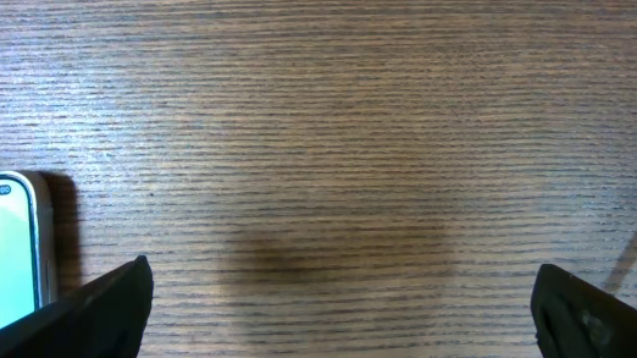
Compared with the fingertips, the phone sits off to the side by 9.4 centimeters to the left.
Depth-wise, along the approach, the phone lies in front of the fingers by 1.1 centimeters.
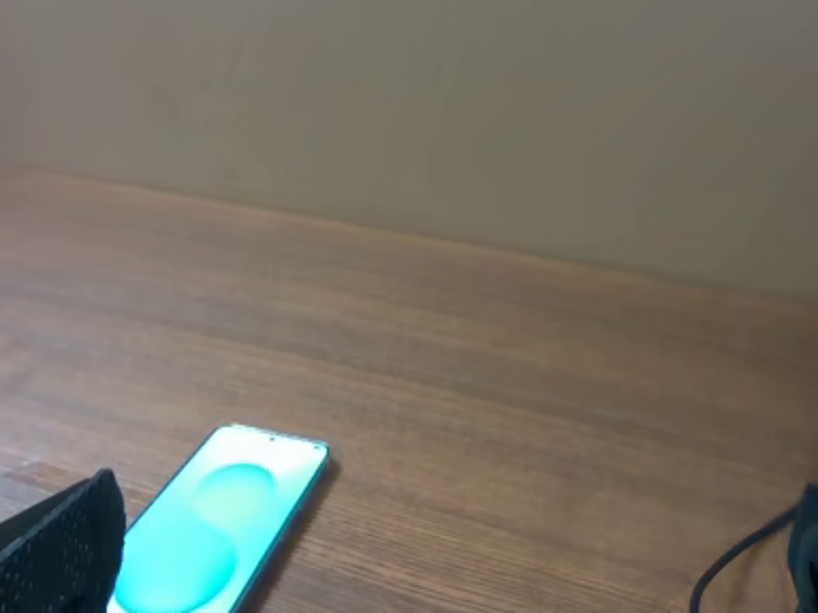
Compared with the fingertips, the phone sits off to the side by 11.6 centimeters to the left.
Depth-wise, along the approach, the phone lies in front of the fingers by 15.7 centimeters.
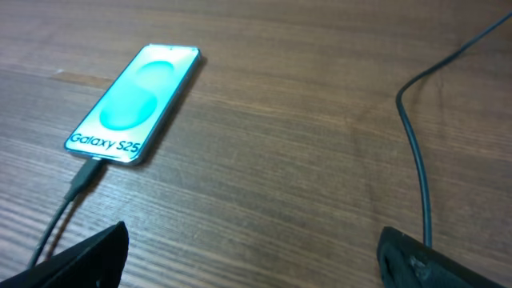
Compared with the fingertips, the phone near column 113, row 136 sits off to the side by 11.3 centimeters to the left.
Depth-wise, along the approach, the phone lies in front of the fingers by 11.7 centimeters.
